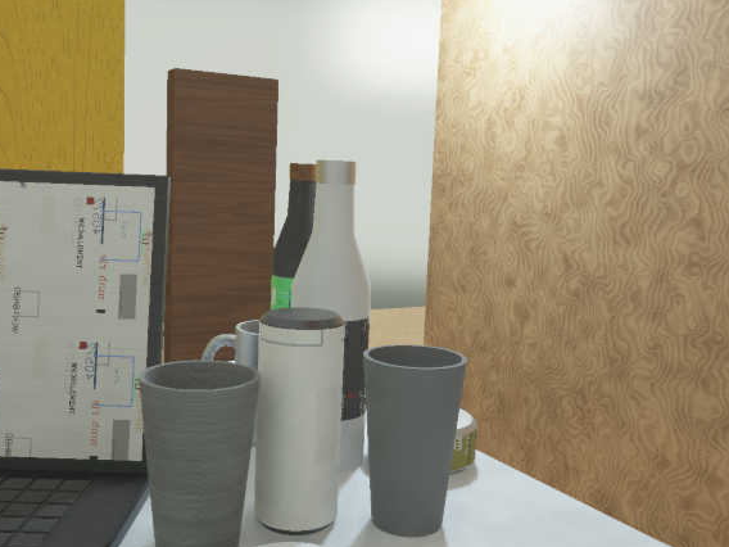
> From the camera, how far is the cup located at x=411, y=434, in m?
0.462m
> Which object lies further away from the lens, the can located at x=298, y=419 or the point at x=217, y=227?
the point at x=217, y=227
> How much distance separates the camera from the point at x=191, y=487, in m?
0.418m
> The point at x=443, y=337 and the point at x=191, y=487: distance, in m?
0.633m
